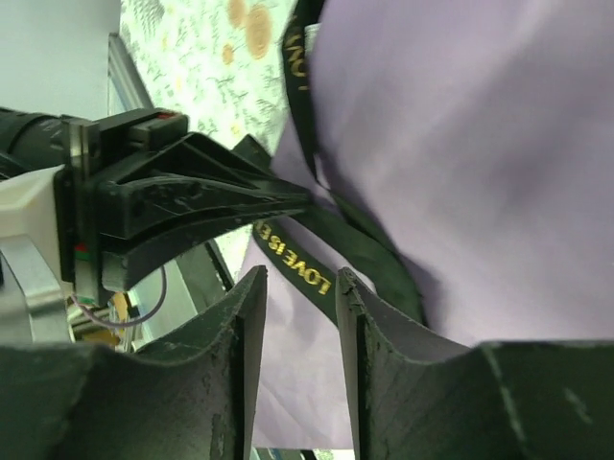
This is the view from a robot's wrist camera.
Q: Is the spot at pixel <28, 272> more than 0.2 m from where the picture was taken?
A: no
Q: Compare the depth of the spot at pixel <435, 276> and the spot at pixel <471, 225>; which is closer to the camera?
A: the spot at pixel <471, 225>
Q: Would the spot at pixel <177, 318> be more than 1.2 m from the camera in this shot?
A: no
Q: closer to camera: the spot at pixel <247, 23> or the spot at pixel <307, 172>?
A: the spot at pixel <307, 172>
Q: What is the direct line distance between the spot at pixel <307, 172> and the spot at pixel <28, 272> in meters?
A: roughly 0.156 m
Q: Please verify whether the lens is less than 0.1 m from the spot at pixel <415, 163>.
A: no
